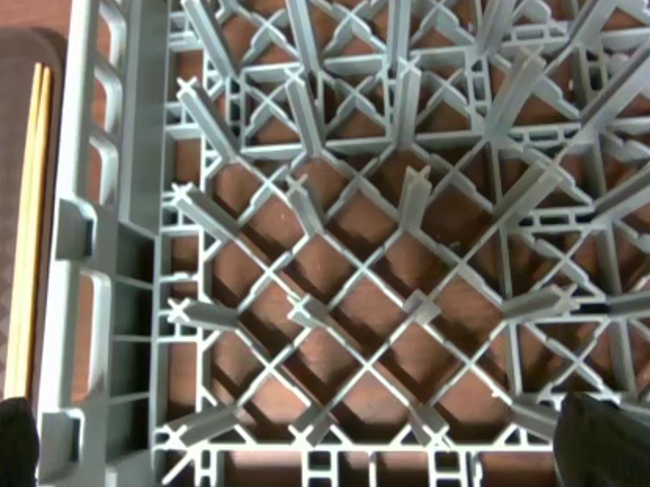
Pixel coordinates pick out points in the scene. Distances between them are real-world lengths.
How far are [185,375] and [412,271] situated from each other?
0.490 feet

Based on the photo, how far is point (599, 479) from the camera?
0.082m

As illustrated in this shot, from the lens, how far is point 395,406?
288mm

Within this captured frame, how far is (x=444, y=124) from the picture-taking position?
12.34 inches

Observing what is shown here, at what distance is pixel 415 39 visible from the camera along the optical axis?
0.321m

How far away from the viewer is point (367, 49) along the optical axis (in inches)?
12.96

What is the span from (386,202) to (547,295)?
111 millimetres

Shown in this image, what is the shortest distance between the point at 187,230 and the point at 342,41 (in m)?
0.155

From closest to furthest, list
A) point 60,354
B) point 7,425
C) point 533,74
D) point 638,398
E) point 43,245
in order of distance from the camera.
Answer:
point 7,425 < point 60,354 < point 533,74 < point 638,398 < point 43,245

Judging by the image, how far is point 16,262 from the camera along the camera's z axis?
0.324 m

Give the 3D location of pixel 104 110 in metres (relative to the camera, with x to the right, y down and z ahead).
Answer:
(-0.130, -0.078, 0.293)

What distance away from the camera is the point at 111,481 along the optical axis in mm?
242

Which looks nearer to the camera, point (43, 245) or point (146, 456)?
point (146, 456)

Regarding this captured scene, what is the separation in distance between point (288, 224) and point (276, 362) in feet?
0.280

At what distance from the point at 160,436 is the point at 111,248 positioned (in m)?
0.113

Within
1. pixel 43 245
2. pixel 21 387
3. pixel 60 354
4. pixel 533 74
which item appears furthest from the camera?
pixel 43 245

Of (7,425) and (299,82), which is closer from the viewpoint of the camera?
(7,425)

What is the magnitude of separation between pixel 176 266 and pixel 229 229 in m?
0.051

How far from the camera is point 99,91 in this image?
29.4 cm

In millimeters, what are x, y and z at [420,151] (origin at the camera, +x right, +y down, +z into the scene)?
(56, -54, 305)

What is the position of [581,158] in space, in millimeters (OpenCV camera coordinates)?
(148, -49, 301)

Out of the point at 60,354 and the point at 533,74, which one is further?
the point at 533,74

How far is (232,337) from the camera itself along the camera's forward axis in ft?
1.001
